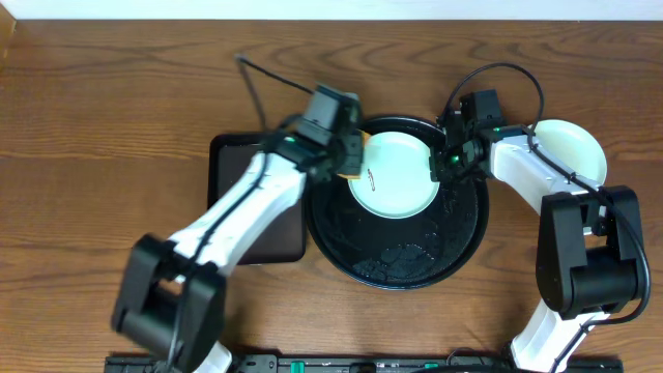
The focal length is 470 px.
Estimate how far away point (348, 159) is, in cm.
75.0
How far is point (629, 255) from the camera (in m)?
0.480
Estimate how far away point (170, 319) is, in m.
0.457
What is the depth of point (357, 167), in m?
0.745
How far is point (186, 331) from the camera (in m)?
0.436
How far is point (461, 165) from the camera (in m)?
0.809
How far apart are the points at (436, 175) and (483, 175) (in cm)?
9.4
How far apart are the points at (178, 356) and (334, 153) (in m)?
0.352
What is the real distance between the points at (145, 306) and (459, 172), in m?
0.567
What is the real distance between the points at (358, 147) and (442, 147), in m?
0.194
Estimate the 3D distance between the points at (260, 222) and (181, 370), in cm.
16.7
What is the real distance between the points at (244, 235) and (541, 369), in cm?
44.5
